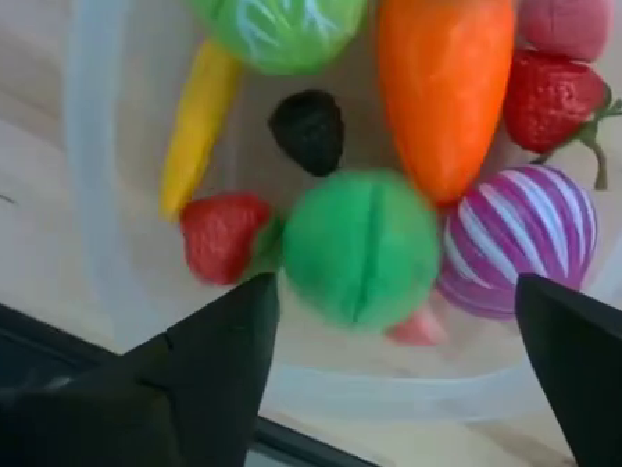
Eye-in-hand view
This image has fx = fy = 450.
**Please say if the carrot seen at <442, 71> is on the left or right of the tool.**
right

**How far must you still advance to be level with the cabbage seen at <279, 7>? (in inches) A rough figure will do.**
about 1 in

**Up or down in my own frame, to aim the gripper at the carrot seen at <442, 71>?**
up

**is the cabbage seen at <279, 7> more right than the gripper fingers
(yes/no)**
no

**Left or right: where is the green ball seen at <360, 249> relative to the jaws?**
left

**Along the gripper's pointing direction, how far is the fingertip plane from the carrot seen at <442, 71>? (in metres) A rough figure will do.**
about 0.04 m

